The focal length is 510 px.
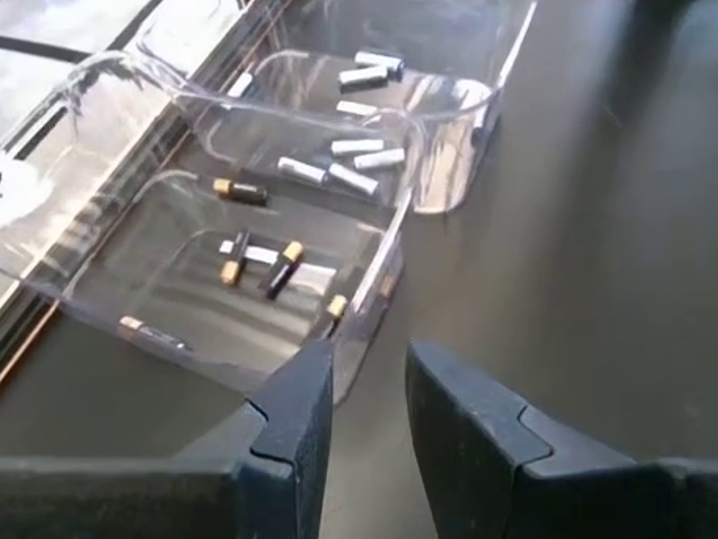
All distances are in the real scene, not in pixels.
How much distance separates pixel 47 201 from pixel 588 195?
38.4cm

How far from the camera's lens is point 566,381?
1.006 ft

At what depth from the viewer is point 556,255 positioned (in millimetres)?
352

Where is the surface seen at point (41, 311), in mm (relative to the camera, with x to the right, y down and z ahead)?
(-234, 31, 357)

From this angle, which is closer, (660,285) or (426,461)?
(426,461)

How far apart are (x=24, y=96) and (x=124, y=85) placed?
190.3 centimetres

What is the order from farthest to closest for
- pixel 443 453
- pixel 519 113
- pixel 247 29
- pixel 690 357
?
pixel 247 29
pixel 519 113
pixel 690 357
pixel 443 453

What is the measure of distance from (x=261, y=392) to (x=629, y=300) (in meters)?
0.31

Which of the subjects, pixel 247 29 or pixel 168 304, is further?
pixel 247 29

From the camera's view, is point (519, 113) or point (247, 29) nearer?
point (519, 113)

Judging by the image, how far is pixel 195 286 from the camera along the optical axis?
363 millimetres

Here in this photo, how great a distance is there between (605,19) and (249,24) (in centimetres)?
33.0

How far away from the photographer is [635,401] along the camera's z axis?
0.30m

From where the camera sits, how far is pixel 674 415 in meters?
0.29

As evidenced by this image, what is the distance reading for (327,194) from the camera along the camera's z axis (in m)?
0.39

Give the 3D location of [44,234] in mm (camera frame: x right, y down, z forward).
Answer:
(-227, -25, 350)

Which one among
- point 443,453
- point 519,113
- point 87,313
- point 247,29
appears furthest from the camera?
point 247,29

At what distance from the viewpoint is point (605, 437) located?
28.9 centimetres

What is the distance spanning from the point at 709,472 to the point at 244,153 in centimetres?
40.7

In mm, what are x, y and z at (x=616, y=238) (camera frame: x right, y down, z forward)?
(173, -21, 355)

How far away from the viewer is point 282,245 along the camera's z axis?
0.37m

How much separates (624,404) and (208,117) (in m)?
0.33

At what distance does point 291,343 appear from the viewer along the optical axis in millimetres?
334
